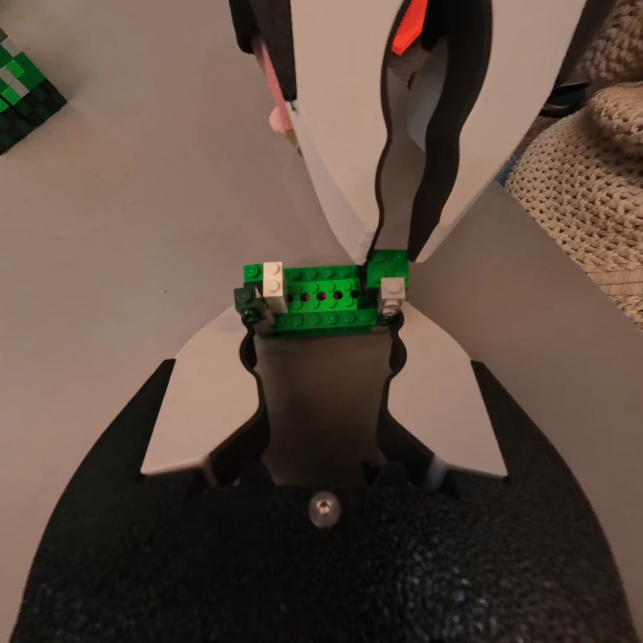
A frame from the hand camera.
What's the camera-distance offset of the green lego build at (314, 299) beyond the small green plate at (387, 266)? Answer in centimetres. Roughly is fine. 2
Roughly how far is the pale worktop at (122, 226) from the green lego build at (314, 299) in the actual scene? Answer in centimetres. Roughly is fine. 15
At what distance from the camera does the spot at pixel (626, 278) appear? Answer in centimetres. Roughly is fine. 16
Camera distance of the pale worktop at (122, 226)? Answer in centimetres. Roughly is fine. 18
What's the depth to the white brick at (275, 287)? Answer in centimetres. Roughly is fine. 11
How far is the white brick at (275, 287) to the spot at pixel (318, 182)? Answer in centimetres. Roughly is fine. 4
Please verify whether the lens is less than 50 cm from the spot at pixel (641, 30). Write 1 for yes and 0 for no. 1
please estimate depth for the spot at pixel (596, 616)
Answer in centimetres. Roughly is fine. 4
